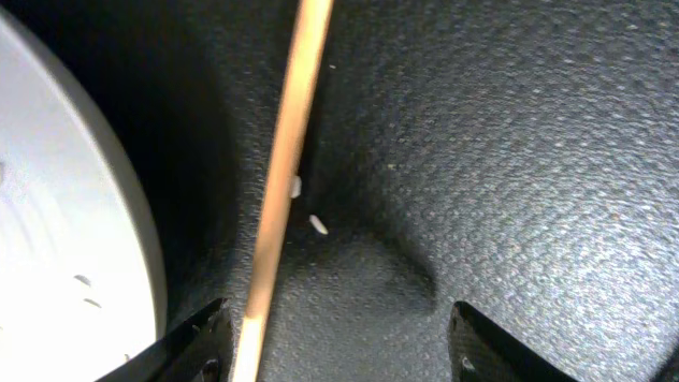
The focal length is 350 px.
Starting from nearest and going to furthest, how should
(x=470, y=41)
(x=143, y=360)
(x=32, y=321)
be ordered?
1. (x=143, y=360)
2. (x=470, y=41)
3. (x=32, y=321)

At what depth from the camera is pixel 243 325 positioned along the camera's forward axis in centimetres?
10.9

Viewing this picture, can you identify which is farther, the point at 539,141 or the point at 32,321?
the point at 32,321

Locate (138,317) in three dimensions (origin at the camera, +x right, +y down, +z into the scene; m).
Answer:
(-0.062, 0.039, 0.106)

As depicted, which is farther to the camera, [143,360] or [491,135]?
[491,135]

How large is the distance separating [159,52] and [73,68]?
0.025 metres

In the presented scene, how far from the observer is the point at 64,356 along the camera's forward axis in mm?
116

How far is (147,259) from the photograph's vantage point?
9.5 centimetres

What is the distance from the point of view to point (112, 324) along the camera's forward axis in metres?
0.111

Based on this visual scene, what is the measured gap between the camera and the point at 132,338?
4.34 inches

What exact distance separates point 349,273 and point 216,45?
73 millimetres

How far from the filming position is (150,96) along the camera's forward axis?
93mm

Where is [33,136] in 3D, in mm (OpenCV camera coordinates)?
(-83, -15, 93)

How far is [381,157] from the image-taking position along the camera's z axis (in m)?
0.095

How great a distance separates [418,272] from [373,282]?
14mm

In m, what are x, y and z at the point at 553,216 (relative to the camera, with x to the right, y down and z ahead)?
(0.059, 0.007, 0.096)

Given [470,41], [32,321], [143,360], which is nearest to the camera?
[143,360]

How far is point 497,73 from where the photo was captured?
0.087 meters

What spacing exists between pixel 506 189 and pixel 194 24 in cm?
9.3

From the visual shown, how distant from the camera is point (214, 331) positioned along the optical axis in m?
0.081

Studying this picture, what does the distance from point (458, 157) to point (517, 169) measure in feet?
0.053

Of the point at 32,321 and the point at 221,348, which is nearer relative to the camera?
the point at 221,348

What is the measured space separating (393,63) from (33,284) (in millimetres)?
129
